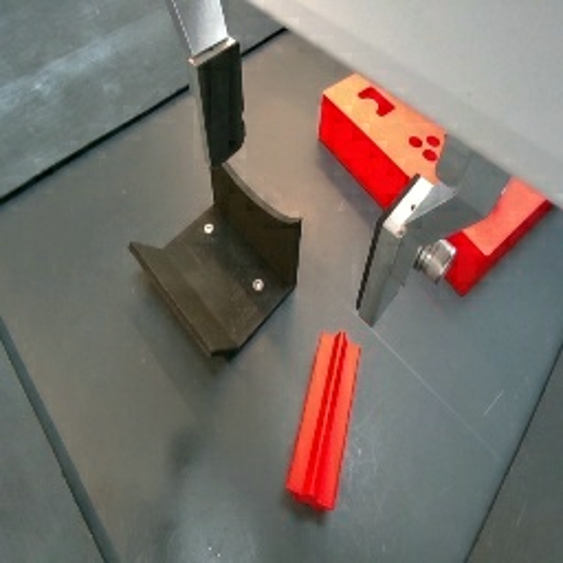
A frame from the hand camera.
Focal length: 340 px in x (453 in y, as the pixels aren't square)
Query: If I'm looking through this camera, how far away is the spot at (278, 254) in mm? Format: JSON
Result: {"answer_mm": 326}
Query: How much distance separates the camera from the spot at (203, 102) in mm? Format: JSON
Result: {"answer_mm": 158}
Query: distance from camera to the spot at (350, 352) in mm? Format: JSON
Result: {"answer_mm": 287}
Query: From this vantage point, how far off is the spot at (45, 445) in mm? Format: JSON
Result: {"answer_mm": 261}
